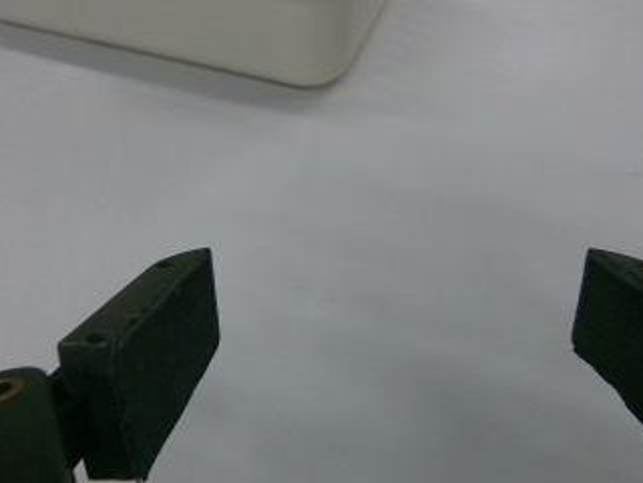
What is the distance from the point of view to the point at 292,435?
122 mm

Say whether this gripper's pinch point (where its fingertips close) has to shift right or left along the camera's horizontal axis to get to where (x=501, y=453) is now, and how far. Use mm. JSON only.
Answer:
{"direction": "right", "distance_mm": 32}

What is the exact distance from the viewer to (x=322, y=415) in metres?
0.124

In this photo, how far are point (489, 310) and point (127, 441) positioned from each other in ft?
0.379

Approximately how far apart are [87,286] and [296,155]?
93 mm

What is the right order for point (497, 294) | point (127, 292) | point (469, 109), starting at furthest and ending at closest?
point (469, 109) → point (497, 294) → point (127, 292)

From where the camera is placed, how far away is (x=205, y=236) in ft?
0.541

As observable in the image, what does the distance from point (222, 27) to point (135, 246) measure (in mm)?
103

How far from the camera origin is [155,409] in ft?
0.236

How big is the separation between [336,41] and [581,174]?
0.122 metres

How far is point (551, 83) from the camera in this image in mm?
221

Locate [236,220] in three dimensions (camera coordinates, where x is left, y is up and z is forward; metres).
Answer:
(0.032, 0.008, 0.169)

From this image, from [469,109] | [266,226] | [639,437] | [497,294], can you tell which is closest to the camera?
[639,437]

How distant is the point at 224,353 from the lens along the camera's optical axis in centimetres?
13.8

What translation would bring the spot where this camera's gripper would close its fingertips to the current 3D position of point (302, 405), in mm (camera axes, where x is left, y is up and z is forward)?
(24, -39, 15)

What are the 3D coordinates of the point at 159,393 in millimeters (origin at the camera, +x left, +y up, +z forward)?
(26, -25, 73)

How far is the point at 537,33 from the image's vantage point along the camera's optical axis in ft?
0.822

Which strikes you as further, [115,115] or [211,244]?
[115,115]

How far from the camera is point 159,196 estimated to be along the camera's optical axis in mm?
178

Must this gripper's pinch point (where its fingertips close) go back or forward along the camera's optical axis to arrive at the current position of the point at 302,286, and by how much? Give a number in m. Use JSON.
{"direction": "forward", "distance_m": 0.040}

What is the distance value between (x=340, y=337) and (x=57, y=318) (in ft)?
0.298

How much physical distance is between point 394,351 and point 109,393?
0.091 metres

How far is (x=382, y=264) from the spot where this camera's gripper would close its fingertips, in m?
0.045

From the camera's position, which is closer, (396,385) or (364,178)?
(396,385)

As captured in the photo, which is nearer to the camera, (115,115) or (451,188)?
(451,188)

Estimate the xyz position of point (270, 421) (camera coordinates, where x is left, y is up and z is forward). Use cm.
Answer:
(1.4, -5.1, 12.4)

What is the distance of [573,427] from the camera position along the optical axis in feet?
0.395
